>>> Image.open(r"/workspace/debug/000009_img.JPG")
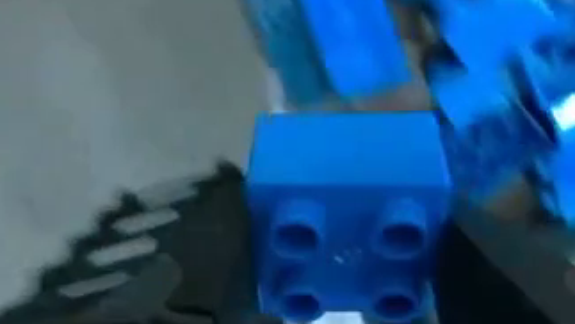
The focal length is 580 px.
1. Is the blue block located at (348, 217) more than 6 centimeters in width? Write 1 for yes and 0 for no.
0
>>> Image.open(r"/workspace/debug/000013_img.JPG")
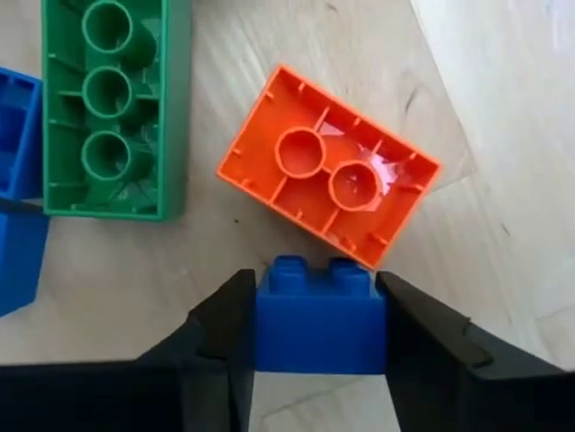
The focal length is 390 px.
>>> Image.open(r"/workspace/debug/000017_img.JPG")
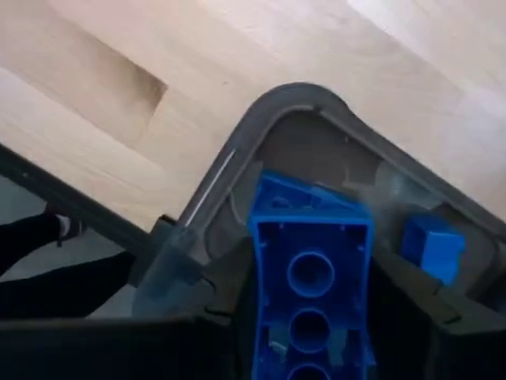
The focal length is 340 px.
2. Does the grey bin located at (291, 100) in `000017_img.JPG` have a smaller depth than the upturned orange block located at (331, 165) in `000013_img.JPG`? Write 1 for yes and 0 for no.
0
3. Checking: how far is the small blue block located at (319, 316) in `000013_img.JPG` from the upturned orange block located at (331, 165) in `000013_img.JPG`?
3.7 centimeters
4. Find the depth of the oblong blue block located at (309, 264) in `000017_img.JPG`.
8.9 centimeters
